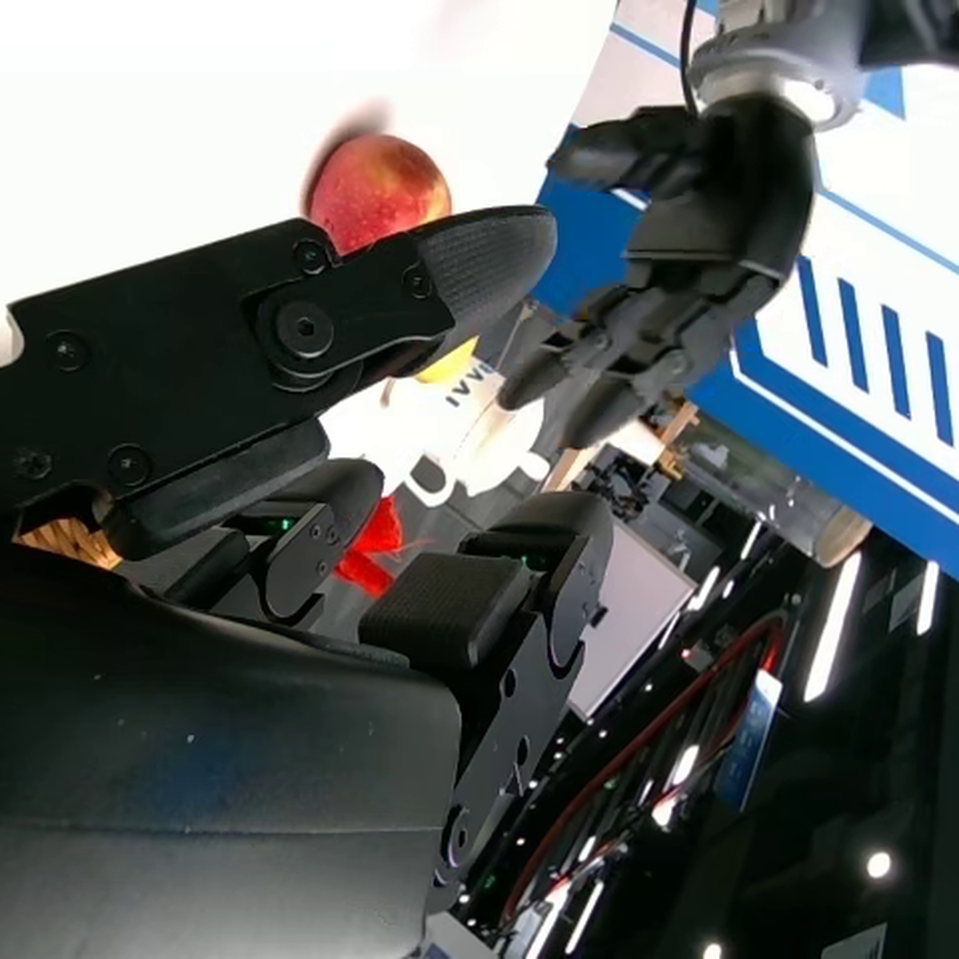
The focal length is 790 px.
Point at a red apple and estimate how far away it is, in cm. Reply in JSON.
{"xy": [376, 188], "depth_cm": 37.1}
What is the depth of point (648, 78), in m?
1.053
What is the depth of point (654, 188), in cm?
32.9
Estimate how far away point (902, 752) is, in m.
3.845
